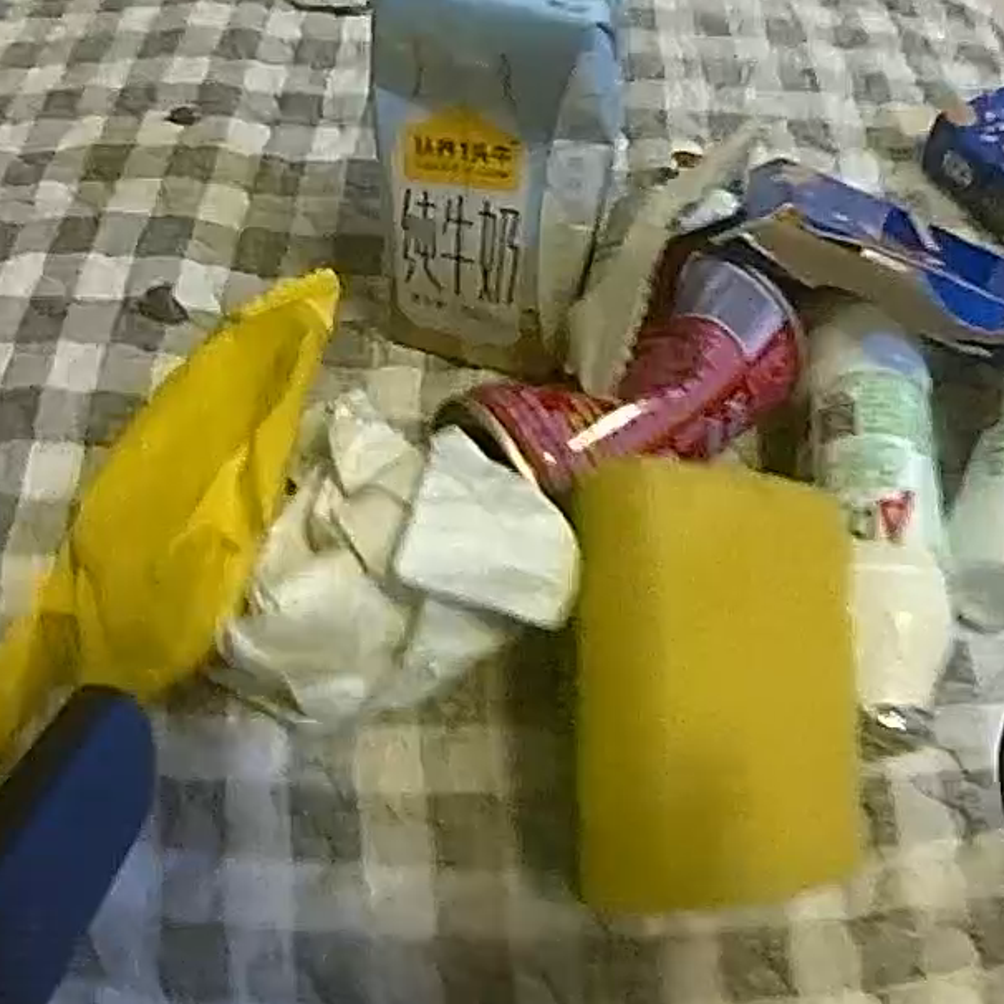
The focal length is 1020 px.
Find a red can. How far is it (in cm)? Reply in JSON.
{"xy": [711, 368], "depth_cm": 22.5}
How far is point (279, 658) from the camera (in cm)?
19.0
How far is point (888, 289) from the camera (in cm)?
24.4
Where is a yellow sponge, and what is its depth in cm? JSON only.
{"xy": [711, 593], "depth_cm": 18.5}
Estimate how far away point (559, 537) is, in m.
0.19
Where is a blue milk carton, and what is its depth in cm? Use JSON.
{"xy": [499, 24], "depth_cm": 19.3}
